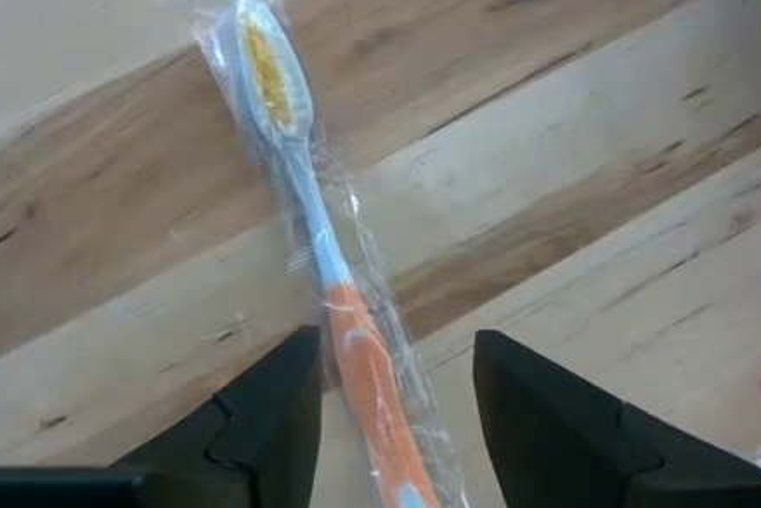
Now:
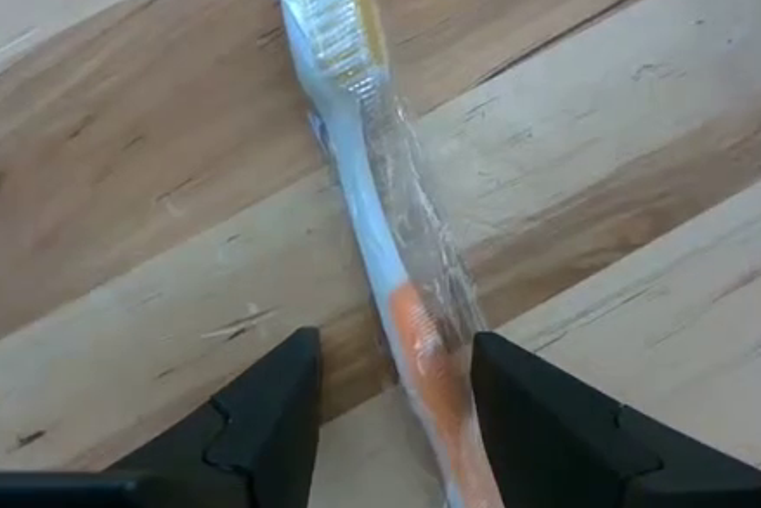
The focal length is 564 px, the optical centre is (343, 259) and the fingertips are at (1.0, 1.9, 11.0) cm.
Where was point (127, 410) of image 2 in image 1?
[137, 397]
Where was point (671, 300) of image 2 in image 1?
[571, 309]
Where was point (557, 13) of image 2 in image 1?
[480, 84]
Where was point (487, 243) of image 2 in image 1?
[426, 264]
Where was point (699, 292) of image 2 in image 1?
[592, 301]
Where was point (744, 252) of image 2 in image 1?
[626, 271]
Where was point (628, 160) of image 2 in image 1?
[537, 198]
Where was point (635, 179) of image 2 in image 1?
[542, 214]
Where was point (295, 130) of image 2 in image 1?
[273, 175]
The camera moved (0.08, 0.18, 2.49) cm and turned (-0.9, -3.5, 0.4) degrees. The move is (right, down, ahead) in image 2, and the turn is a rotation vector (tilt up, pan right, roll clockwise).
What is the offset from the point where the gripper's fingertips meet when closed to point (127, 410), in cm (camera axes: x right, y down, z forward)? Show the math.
Same point in image 1: (137, 397)
Lens distortion: small
Corrected for the turn = (137, 397) rotated by (0.9, 3.5, -0.4) degrees = (177, 386)
Disparity in x = 177 − 127 = 50 px
Pixels from centre = 177 − 343 = -166 px
Depth = (focal length × move right − pixels from centre × move ahead) / disparity = (564 × 0.08 − (-166) × 2.49) / 50 = (45.12 − (-413.34)) / 50 = 458.46 / 50 = 9.2 cm
Right of the camera = (x − centre x) × depth / focal length = (127 − 343) × 9.2 / 564 = -3.5 cm
Down from the camera = (y − centre y) × depth / focal length = (410 − 259) × 9.2 / 564 = 2.5 cm
Offset = (right, down, depth) − fingertips = (-3.5, 2.5, 9.2) − (1.0, 1.9, 11.0) = (-4.5, 0.6, -1.8) cm
Between the fingers? maybe
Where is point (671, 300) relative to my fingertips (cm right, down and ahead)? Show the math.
Same point in image 1: (571, 309)
Lens distortion: small
Corrected for the turn = (571, 309) rotated by (0.9, 3.5, -0.4) degrees = (612, 300)
Disparity in x = 612 − 671 = -59 px
Pixels from centre = 612 − 343 = 269 px
Depth = (focal length × move right − pixels from centre × move ahead) / disparity = (564 × 0.08 − 269 × 2.49) / (-59) = (45.12 − 669.81) / (-59) = -624.69 / (-59) = 10.6 cm
Right of the camera = (x − centre x) × depth / focal length = (671 − 343) × 10.6 / 564 = 6.2 cm
Down from the camera = (y − centre y) × depth / focal length = (300 − 259) × 10.6 / 564 = 0.8 cm
Offset = (right, down, depth) − fingertips = (6.2, 0.8, 10.6) − (1.0, 1.9, 11.0) = (5.2, -1.1, -0.4) cm
Between the fingers? no
